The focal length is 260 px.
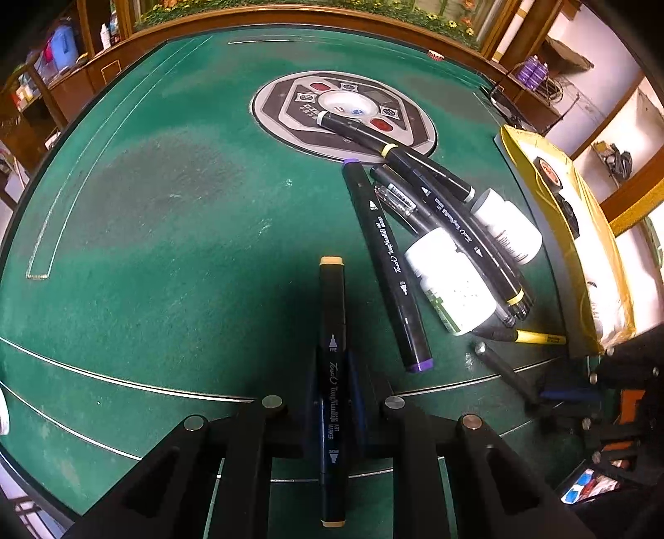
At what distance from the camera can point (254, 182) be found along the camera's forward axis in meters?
0.163

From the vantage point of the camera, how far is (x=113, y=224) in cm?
13.6

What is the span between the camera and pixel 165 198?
0.149 m

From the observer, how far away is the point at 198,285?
0.134 m

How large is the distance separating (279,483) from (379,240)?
0.489 ft

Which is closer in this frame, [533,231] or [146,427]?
[146,427]

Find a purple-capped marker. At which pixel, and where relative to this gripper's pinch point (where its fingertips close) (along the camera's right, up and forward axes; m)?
[385, 265], offset (0.033, 0.046, 0.012)

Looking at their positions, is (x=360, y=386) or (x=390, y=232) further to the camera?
(x=390, y=232)

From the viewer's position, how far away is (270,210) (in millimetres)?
157

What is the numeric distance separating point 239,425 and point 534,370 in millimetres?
212

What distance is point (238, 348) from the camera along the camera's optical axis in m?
0.126

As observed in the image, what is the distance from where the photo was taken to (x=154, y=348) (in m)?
0.117

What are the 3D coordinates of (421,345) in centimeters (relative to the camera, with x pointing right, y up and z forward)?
(5.0, -3.2, 12.7)

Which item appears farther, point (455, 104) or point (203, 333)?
point (455, 104)

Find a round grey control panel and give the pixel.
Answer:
(344, 116)

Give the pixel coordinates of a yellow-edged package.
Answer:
[581, 248]

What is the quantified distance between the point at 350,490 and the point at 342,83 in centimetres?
37.5

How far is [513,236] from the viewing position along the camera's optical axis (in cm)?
15.4

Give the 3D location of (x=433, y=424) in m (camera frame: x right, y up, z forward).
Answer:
(0.034, -0.046, 0.070)

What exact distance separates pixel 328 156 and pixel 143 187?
15.0cm

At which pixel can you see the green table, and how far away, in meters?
(165, 231), 0.141 meters
